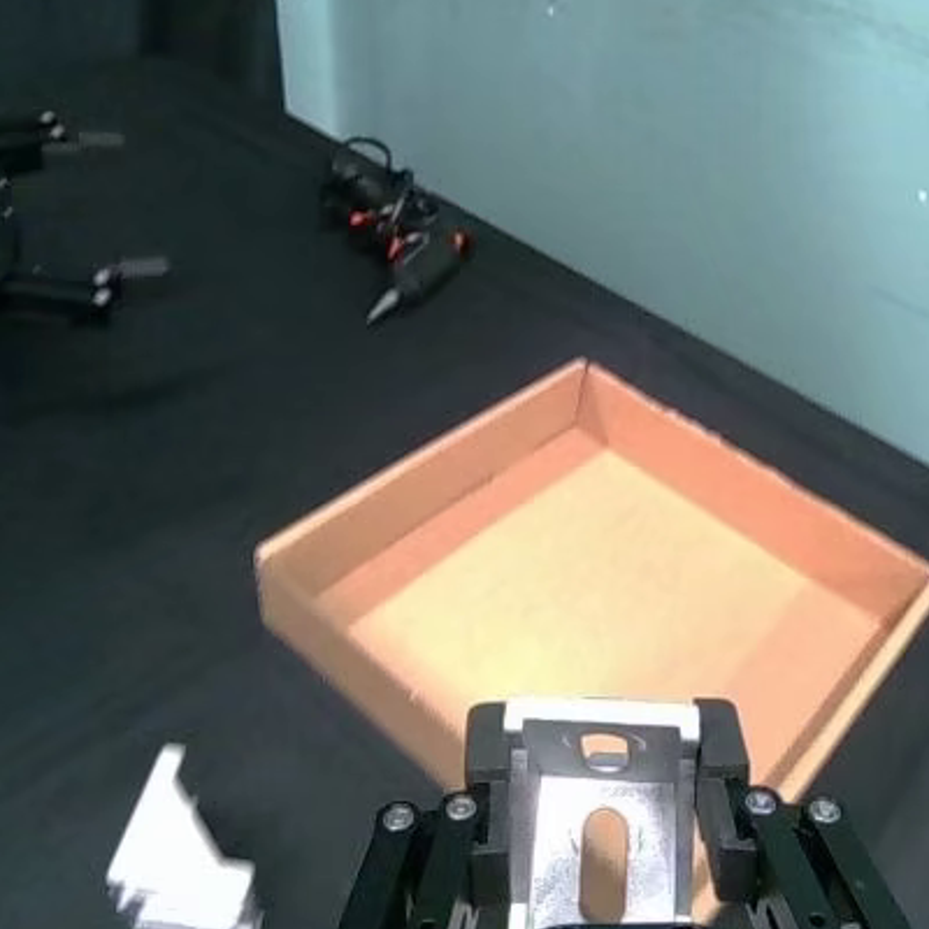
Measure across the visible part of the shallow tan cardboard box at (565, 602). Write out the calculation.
Physical span ≈ 20.2 cm
Endpoints: (368, 484), (826, 758)
Span in the image = √((826 − 368)² + (758 − 484)²) = 534 px
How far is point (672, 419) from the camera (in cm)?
44.5
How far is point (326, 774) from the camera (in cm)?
32.0
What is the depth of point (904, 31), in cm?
67.9
